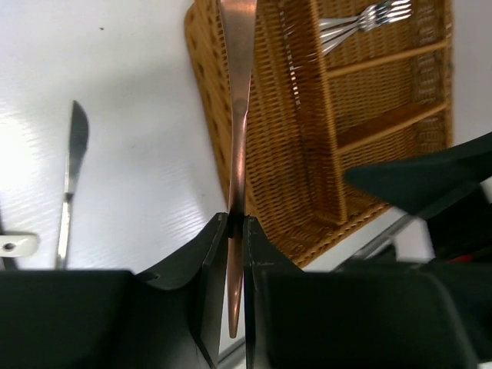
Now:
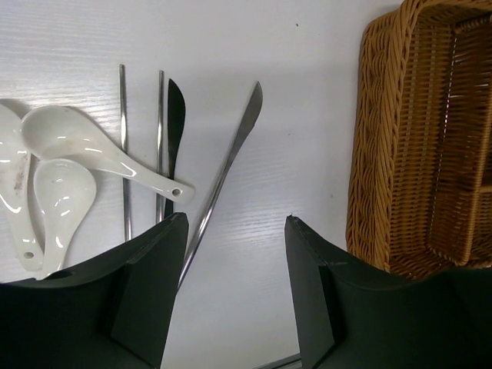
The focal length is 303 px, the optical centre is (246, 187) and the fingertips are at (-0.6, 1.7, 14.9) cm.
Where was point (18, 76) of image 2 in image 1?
out of view
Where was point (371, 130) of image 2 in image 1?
[218, 121]
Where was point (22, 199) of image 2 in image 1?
out of view
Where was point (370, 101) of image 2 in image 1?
[208, 92]
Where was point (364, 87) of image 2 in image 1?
[199, 79]
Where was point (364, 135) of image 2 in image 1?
[213, 129]
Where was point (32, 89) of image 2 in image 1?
out of view
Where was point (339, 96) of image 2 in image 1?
[177, 93]
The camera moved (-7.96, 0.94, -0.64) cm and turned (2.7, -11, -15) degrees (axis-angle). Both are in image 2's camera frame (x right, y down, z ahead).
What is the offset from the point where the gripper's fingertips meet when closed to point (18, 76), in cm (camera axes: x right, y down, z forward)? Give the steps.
Same point in image 1: out of view, so can't triangulate
Depth ≈ 21.5 cm
Right of the camera ≈ -16.4 cm
Down from the camera ≈ -8.0 cm
From the fingertips = (right, down, depth) - fingertips = (-16.4, -8.0, 21.5) - (-0.6, 1.7, 14.9) = (-15.8, -9.7, 6.6) cm
Between the fingers? no
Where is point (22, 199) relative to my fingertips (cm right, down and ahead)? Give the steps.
Same point in image 1: out of view, so can't triangulate
Depth ≈ 22.7 cm
Right of the camera ≈ -17.0 cm
Down from the camera ≈ 0.9 cm
From the fingertips = (right, down, depth) - fingertips = (-17.0, 0.9, 22.7) - (-0.6, 1.7, 14.9) = (-16.4, -0.8, 7.8) cm
Between the fingers? no
